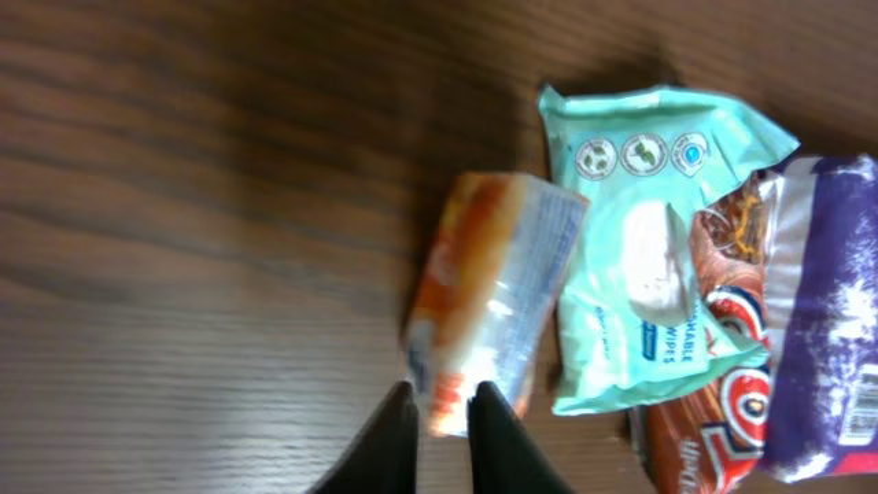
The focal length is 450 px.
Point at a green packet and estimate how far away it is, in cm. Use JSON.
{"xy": [656, 148], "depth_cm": 14.2}
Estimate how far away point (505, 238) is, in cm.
12.2
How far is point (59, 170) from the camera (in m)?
0.12
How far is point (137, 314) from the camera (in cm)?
13.4
